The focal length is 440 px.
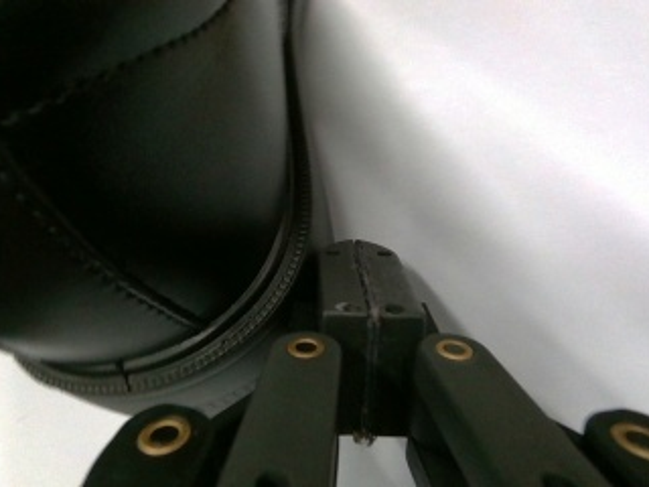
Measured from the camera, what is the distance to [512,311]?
13.3 centimetres

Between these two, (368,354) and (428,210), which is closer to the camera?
(368,354)

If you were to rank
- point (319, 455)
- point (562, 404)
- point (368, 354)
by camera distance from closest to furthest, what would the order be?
point (319, 455) < point (368, 354) < point (562, 404)

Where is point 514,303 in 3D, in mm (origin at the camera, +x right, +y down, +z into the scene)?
(57, 18, 133)

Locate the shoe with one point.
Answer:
[112,173]

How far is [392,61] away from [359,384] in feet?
0.43

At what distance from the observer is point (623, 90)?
0.14 m

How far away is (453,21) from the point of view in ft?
0.55

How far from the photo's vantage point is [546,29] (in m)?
0.16

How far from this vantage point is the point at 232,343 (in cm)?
8.6

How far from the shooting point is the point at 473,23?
166 millimetres

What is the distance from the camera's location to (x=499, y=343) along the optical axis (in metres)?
0.13

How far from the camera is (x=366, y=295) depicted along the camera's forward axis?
0.276ft

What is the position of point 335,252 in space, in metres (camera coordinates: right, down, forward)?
(0.003, 0.002, 0.106)

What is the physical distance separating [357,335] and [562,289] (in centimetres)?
8.4

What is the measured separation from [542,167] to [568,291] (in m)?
0.04

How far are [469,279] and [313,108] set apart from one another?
8.7 centimetres

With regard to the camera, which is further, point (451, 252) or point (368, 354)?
point (451, 252)
